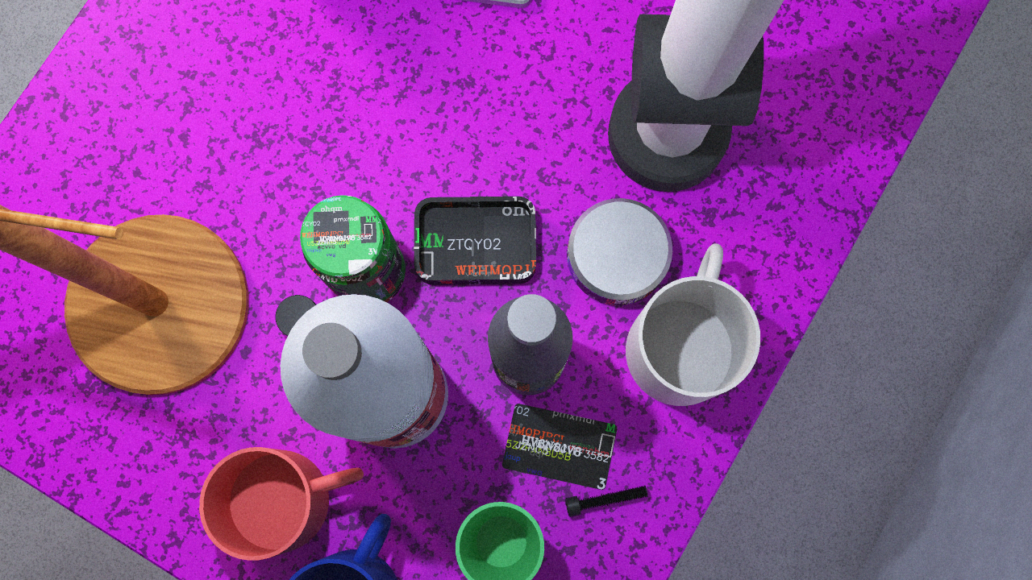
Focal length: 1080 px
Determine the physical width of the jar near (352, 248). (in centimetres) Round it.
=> about 6 centimeters
